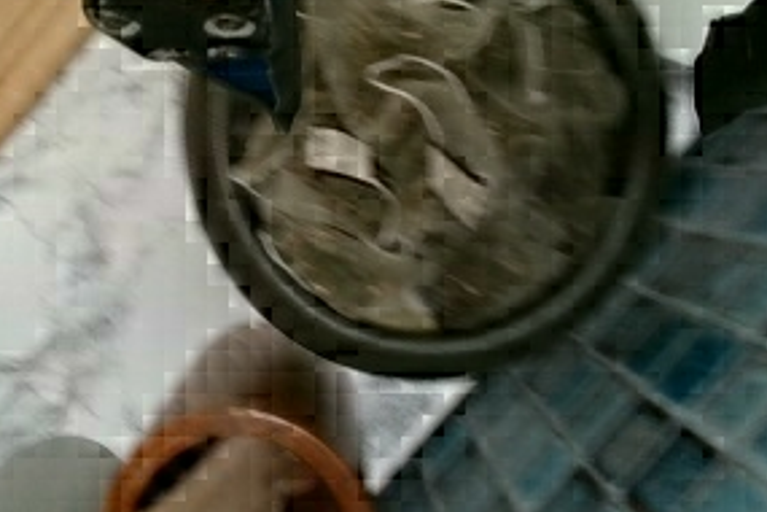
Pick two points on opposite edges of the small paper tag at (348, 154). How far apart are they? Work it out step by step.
True size ≈ 2.0 cm
Endpoints: (308, 145), (373, 160)
Size in pixels = √((373 − 308)² + (160 − 145)²) = 67 px
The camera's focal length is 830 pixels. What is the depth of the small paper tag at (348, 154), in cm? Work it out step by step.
Depth = focal length × true size ÷ size in pixels = 830 × 2.0 ÷ 67 = 24.8 cm
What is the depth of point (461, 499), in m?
0.363
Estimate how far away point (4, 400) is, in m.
0.416
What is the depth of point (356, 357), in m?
0.269
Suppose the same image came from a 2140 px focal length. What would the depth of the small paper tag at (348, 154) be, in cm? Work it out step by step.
Depth = focal length × true size ÷ size in pixels = 2140 × 2.0 ÷ 67 = 63.9 cm
